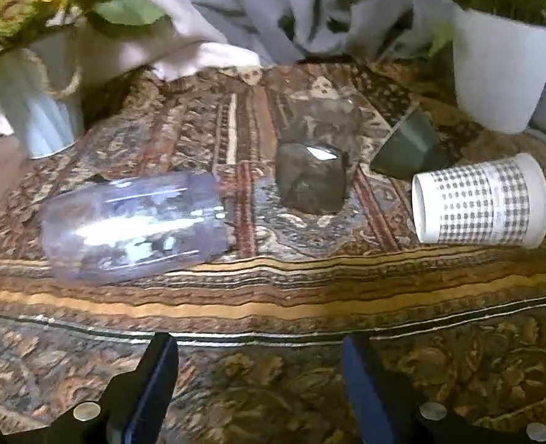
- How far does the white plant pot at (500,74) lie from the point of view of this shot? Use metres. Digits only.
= 0.362
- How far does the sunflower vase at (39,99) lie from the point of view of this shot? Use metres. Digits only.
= 0.395
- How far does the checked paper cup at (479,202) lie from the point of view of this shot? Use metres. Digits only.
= 0.226
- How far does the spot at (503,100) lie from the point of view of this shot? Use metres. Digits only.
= 0.385
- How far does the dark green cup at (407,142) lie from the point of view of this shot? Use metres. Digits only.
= 0.300
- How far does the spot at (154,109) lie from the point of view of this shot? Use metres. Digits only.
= 0.528
